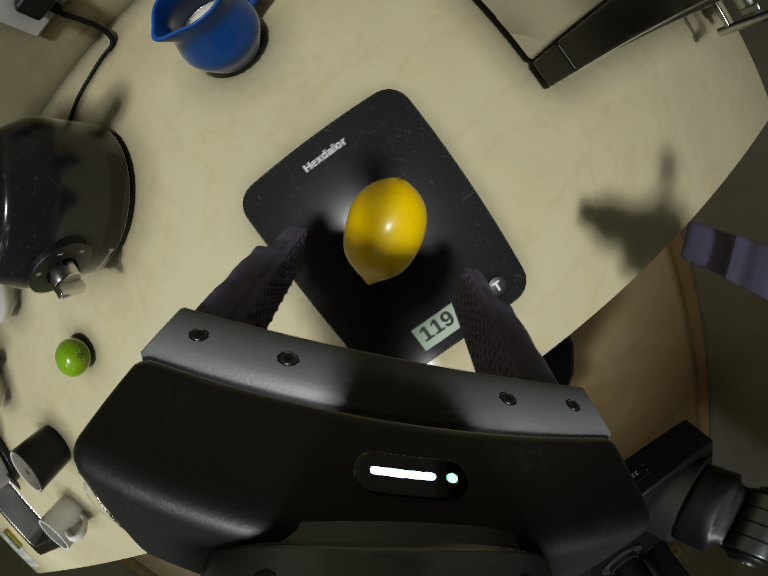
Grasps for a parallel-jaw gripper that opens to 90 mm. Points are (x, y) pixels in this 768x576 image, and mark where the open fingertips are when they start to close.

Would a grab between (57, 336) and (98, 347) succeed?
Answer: Yes

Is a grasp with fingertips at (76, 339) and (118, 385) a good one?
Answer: No

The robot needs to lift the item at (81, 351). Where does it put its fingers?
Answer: [[67, 328], [91, 378]]

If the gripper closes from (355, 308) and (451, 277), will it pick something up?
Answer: No

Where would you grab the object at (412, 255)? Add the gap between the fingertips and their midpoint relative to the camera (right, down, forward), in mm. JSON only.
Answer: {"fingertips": [[336, 266], [432, 193]], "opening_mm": 90, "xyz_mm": [0, -43, 247]}

